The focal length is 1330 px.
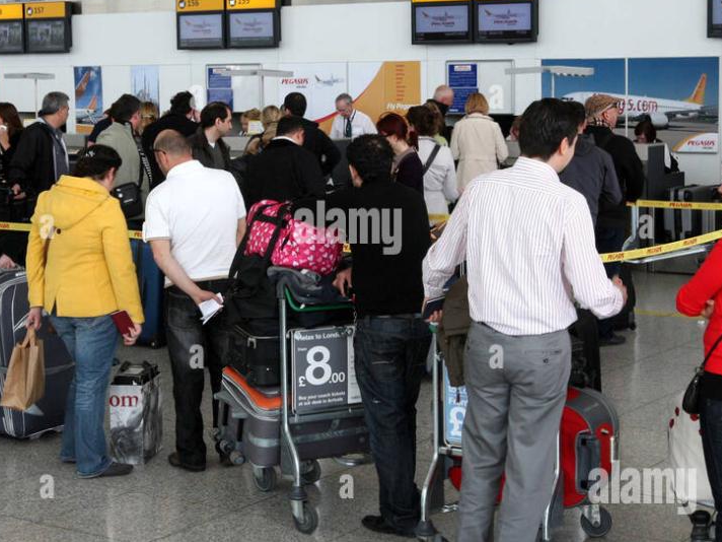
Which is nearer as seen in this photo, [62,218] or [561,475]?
[561,475]

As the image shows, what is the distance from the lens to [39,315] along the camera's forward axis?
619cm

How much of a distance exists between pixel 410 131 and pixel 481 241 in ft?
19.2

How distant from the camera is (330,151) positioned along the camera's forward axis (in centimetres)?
990

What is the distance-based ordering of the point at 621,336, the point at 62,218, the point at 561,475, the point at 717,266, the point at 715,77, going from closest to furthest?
1. the point at 717,266
2. the point at 561,475
3. the point at 62,218
4. the point at 621,336
5. the point at 715,77

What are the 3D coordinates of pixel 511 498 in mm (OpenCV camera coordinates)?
(489, 740, 4316)

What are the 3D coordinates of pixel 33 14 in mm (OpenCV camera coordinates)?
(-4178, -3271, 16921)

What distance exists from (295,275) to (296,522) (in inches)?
39.8

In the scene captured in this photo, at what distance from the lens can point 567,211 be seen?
13.7 feet

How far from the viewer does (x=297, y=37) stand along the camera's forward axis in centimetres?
1518

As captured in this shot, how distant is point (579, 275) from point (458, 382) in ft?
2.08

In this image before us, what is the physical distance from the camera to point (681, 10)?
12945mm

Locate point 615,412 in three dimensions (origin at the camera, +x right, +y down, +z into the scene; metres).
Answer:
(0.98, 0.55, 5.15)

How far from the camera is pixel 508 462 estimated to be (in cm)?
432

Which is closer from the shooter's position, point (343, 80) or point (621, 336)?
point (621, 336)

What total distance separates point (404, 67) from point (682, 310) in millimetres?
10606

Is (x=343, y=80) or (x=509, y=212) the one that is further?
(x=343, y=80)

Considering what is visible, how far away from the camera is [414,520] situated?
210 inches

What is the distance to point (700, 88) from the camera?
1294cm

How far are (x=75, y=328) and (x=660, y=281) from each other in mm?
7653

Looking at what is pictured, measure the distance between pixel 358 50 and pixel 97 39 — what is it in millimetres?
3802

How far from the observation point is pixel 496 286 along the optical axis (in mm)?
4219

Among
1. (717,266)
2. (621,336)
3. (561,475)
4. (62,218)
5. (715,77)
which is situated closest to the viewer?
(717,266)
